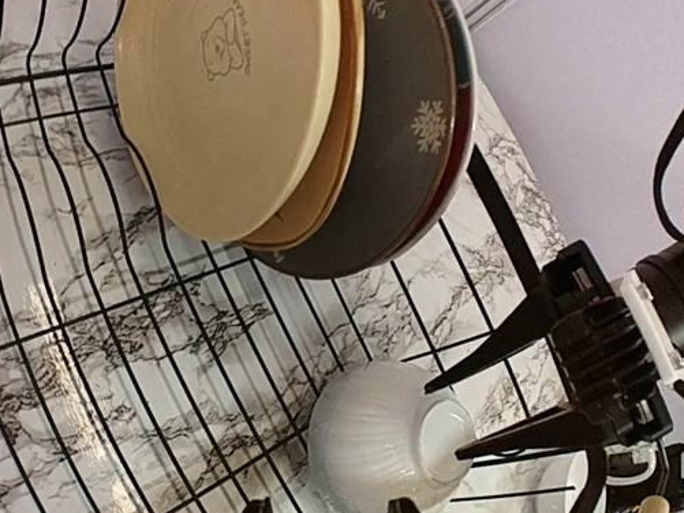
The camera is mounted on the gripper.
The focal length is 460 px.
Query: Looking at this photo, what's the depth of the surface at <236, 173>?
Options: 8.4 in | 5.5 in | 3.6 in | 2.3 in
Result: 8.4 in
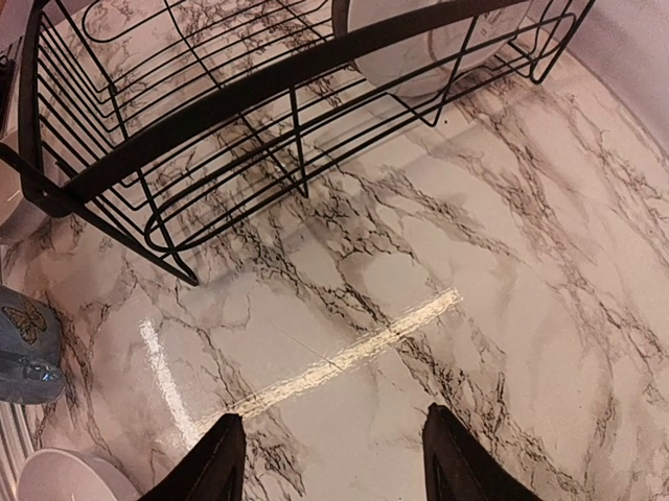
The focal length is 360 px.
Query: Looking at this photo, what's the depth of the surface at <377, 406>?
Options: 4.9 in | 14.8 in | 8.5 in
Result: 8.5 in
